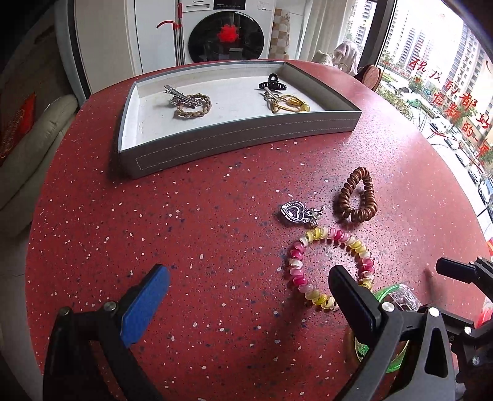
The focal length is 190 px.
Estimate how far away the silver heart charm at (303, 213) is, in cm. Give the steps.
Real size ≈ 3.4 cm
Edge pixels: (279, 208), (320, 218)
Size in pixels = sqrt((320 - 279)^2 + (218 - 208)^2) = 42 px
Distance from the camera = focal length * real size / size in pixels = 190 * 3.4 / 42 = 15.4 cm
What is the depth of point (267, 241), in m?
0.138
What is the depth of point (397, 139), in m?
0.250
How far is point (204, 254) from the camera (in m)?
0.129
